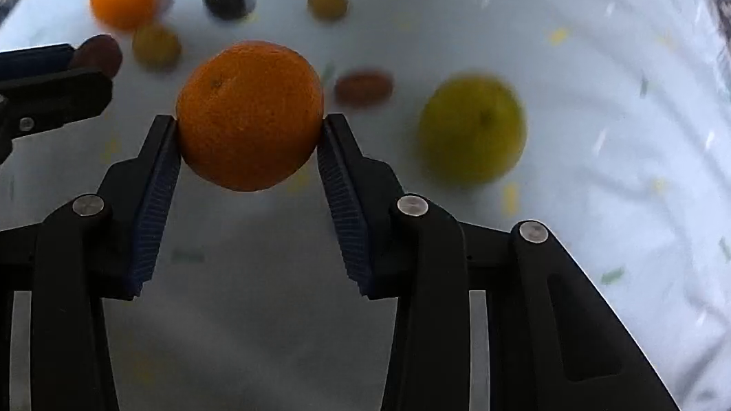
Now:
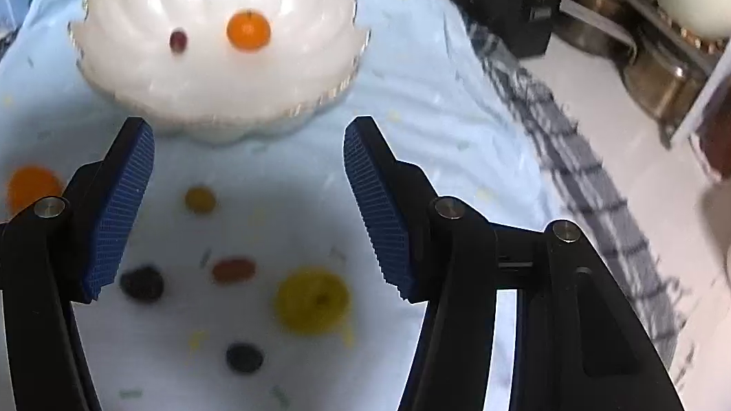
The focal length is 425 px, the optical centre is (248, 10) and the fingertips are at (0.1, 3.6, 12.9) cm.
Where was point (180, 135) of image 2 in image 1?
out of view
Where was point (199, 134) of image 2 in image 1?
out of view
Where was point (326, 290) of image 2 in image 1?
[490, 105]
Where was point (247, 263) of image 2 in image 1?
[382, 80]
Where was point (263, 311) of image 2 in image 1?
[402, 144]
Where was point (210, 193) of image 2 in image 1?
out of view
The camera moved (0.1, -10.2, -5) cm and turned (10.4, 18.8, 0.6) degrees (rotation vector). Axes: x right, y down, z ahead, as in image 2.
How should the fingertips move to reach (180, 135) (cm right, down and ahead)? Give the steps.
In image 1: out of view, so can't triangulate
Estimated depth ≈ 35.8 cm
Right of the camera ≈ -6.0 cm
Down from the camera ≈ 11.0 cm
Offset = (right, down, depth) - fingertips = (-6.0, 11.0, 35.8) - (0.1, 3.6, 12.9) = (-6.1, 7.4, 22.9) cm
Between the fingers? no
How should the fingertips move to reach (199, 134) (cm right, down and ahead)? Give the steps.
In image 1: out of view, so can't triangulate
Estimated depth ≈ 31.3 cm
Right of the camera ≈ -3.8 cm
Down from the camera ≈ 9.5 cm
Offset = (right, down, depth) - fingertips = (-3.8, 9.5, 31.3) - (0.1, 3.6, 12.9) = (-3.9, 5.9, 18.4) cm
Between the fingers? no
